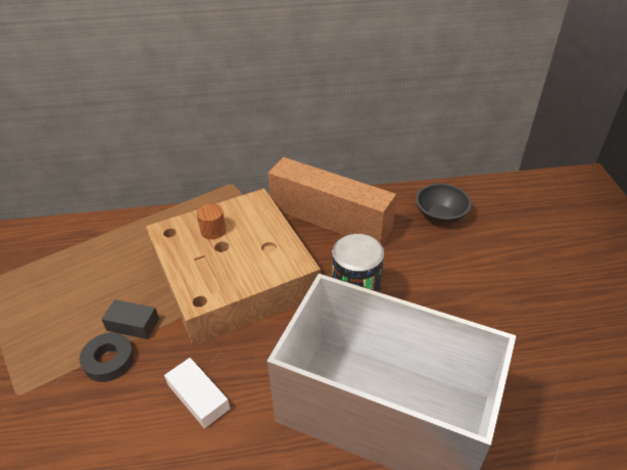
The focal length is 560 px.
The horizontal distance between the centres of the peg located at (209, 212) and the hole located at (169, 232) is 7 cm.
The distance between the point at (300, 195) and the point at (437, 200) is 26 cm.
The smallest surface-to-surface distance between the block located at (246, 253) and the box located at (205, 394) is 4 cm.
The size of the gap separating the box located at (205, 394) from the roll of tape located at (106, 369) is 7 cm.
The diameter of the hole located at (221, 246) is 2 cm.
